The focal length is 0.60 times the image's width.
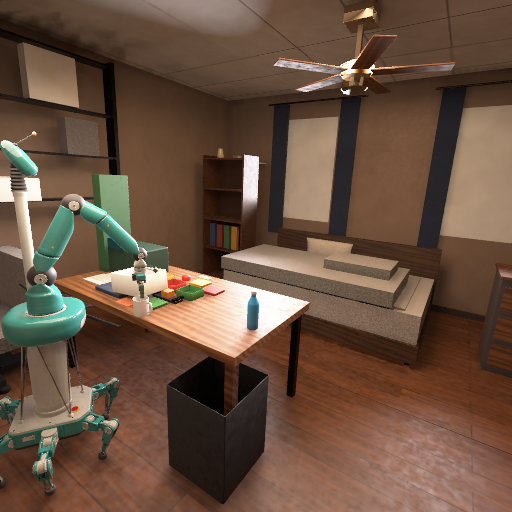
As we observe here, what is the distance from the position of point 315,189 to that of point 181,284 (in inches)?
113.90

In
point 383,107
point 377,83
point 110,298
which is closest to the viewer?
point 110,298

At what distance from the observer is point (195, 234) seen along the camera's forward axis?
4907mm

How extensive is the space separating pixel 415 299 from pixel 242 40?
2.830 m

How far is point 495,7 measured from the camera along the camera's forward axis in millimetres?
2111

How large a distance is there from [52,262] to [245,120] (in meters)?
4.120

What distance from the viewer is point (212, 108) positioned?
4.762 metres

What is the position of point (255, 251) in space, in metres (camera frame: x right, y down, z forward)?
(-0.006, -0.056, 3.893)

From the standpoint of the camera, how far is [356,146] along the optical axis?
4092 millimetres

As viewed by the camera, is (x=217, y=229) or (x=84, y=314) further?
(x=217, y=229)

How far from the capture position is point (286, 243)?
458.3 cm

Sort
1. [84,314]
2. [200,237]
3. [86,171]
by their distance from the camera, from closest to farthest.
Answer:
[84,314] → [86,171] → [200,237]

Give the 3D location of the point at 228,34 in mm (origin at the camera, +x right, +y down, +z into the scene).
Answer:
(-234, -1888, 2681)

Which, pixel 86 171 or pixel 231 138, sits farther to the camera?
pixel 231 138

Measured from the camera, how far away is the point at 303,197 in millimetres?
4619

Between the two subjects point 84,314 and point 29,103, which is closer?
point 84,314

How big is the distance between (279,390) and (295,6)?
2752 mm

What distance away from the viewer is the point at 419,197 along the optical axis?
3803 millimetres

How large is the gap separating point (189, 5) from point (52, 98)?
141.4 centimetres

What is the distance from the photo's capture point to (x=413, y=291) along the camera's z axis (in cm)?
310.7

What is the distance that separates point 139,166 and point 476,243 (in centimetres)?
406.8

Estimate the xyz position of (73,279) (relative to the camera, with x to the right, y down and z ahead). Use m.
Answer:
(-1.386, 0.178, 2.388)

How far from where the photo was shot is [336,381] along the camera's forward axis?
2.471m
